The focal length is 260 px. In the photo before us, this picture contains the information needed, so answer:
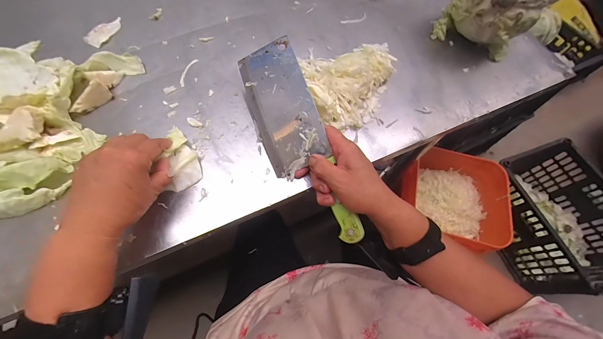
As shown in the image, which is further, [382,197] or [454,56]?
[454,56]

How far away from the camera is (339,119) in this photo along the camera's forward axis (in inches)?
14.72

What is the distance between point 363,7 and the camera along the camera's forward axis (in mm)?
502

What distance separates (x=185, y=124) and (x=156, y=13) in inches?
10.38

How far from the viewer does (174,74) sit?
0.427m

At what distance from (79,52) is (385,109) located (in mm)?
535

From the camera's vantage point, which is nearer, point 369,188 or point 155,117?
point 369,188

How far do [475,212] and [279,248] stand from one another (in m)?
0.733

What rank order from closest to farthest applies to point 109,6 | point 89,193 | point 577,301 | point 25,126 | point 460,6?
1. point 89,193
2. point 25,126
3. point 460,6
4. point 109,6
5. point 577,301

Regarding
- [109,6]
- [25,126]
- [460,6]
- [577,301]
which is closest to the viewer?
[25,126]

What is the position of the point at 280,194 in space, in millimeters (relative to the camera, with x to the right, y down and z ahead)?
(-28, 34, 347)

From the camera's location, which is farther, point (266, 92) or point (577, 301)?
point (577, 301)

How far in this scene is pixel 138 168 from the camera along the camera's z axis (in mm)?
265

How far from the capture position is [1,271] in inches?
11.84

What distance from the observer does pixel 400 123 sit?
0.392 m

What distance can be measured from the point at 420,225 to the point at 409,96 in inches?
8.60

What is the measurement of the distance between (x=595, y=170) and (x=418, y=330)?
122.9cm

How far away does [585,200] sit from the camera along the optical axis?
1.036 metres

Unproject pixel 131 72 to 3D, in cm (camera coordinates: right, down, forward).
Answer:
(-28.3, -16.1, 42.5)

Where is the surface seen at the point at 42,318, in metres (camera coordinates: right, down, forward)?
(-0.216, 0.125, 0.213)

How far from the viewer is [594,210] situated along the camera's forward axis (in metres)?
1.027

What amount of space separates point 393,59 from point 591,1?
2.332m

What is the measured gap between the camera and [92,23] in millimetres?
479
